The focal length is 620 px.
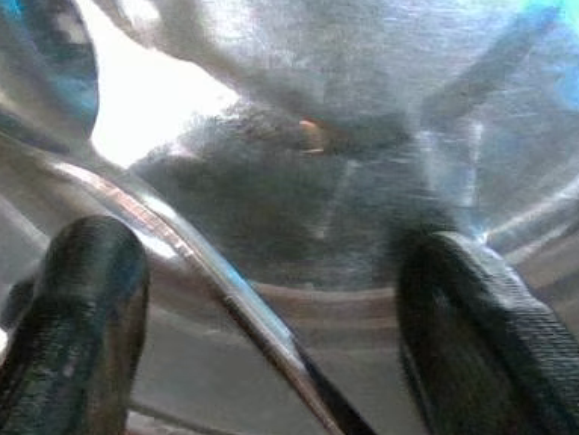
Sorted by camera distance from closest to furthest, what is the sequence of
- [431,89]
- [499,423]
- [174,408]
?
[499,423] < [174,408] < [431,89]

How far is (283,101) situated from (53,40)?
0.043 m

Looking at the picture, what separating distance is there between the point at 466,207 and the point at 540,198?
0.016 metres

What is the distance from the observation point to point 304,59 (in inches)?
4.44

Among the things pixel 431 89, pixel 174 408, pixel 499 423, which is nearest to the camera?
pixel 499 423

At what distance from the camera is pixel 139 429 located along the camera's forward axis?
94mm

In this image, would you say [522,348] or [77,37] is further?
[77,37]

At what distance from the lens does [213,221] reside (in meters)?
0.116

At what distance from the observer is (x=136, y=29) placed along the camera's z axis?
11.0 cm

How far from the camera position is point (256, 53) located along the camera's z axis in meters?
0.112

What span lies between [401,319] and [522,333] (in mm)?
31

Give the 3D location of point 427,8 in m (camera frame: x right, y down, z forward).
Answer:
(0.024, -0.038, 0.114)

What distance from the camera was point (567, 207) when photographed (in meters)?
0.125

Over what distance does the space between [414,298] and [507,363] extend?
1.09 inches

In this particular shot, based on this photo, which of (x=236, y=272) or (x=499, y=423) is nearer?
(x=499, y=423)

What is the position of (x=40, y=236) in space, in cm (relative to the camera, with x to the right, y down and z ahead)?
(-4.5, 0.3, 10.6)

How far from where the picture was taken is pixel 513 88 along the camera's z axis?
0.389 feet

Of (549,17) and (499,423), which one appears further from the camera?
(549,17)

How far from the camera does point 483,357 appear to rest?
71 millimetres

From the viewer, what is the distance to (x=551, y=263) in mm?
124

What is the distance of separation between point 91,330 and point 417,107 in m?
0.076

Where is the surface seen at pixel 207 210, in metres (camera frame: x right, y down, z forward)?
(-0.016, -0.001, 0.116)
